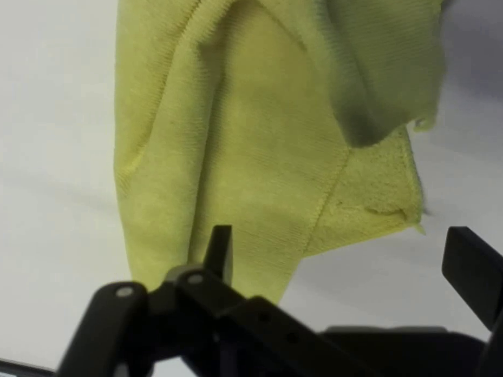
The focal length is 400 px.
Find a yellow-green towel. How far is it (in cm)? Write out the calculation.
Pixel: (271, 74)
Edge pixels: (116, 143), (409, 143)
Size in the image = 409 - 116 = 293 px
True size ≈ 15.9 cm
Distance from the camera = focal length × true size / size in the image = 400 × 15.9 / 293 = 21.7 cm
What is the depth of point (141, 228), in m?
0.233
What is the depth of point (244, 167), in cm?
22.1
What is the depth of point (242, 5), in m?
0.186
